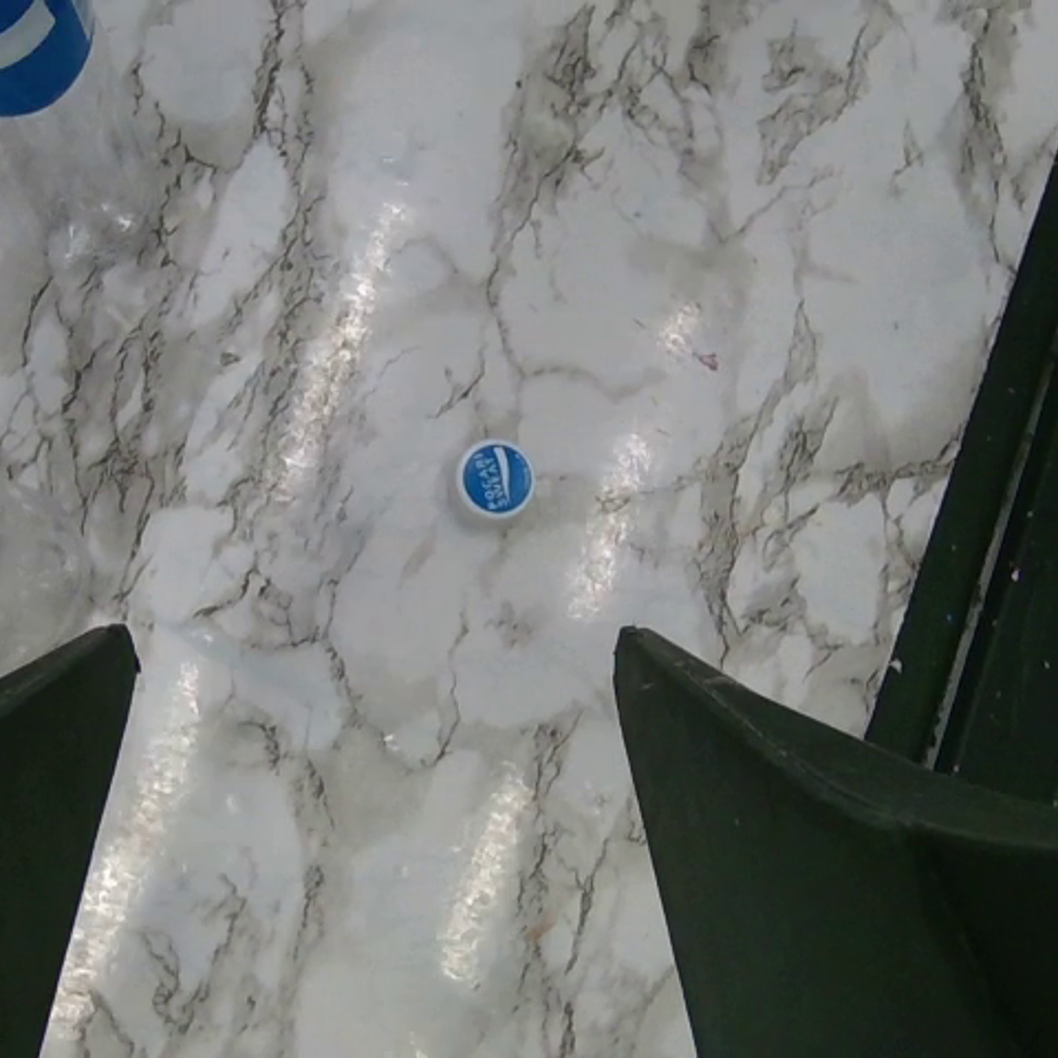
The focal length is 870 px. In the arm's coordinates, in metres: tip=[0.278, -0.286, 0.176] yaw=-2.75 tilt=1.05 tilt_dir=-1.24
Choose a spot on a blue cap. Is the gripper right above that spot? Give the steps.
Blue cap: pixel (497, 472)
Where the gripper would land: (345, 669)
Error right in the image ≈ 0.052 m
Error up in the image ≈ 0.068 m
Image right, in the arm's axes = (cos(yaw), sin(yaw)) = (cos(-2.75), sin(-2.75)) = (-0.924, -0.382)
Image up, in the arm's axes = (-sin(yaw), cos(yaw)) = (0.382, -0.924)
Move = error right × image right + error up × image up = 0.052 × (-0.924, -0.382) + 0.068 × (0.382, -0.924) = (-0.022, -0.083) m
Goal = tip + move = (0.278, -0.286) + (-0.022, -0.083) = (0.256, -0.369) m
Distance to move = √((-0.022)² + (-0.083)²) = 0.086 m
Lined up (within 0.02 m)? 0.086 ≥ 0.02, so no
